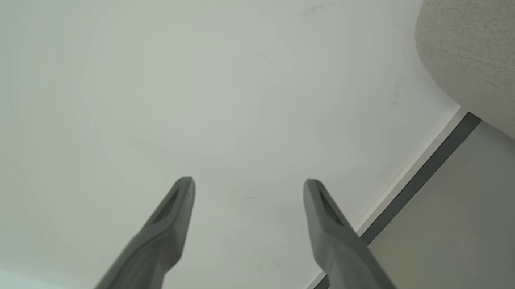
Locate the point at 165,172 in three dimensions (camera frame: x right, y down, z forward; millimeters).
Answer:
(-217, 65, 650)

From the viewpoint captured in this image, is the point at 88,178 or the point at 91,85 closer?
the point at 91,85

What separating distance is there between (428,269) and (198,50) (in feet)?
2.09

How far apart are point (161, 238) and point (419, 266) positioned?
26.67 inches

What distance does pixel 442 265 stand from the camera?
539 millimetres

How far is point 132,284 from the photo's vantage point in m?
0.07

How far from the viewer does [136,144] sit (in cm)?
61.6

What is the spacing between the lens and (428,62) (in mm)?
368

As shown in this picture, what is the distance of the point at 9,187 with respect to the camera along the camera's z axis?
2.214ft

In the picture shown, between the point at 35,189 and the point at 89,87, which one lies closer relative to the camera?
the point at 89,87

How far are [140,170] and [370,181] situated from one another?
54.2 centimetres

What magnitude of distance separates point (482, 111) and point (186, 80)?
46.3cm

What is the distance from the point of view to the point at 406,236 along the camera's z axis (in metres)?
0.65

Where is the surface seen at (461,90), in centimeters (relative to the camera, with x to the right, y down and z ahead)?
(23.3, -6.2, 32.3)

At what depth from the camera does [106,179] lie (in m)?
0.66

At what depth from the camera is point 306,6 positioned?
0.49 meters

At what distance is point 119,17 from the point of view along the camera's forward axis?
1.650 feet

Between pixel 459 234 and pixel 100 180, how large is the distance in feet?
2.60

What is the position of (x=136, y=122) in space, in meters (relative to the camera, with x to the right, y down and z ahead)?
(-0.254, -0.047, 0.593)

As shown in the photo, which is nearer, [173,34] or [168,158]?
[173,34]

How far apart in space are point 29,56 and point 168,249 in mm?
640
